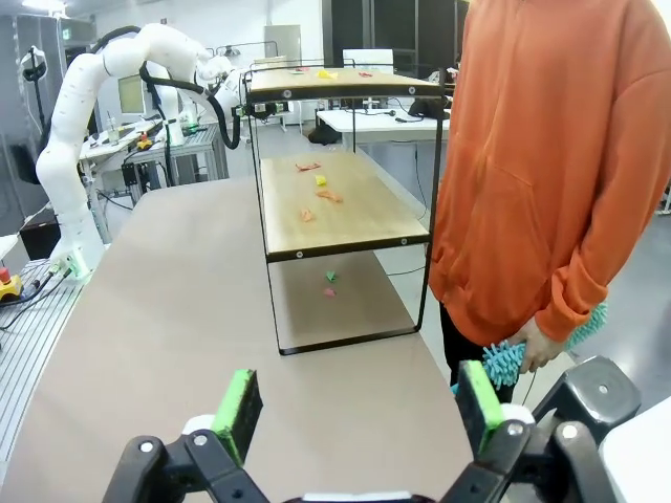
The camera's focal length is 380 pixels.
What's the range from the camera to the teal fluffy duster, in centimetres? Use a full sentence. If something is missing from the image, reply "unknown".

The depth at the teal fluffy duster is 64.1cm.

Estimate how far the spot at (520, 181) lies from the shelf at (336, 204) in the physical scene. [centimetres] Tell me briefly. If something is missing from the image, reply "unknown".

Straight-line distance, the shelf at (336, 204) to the spot at (520, 181): 29.8cm.

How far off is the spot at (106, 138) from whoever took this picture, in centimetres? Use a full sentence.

Looking through the camera, the spot at (106, 138) is about 245.2cm away.

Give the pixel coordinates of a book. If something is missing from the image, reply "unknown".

unknown

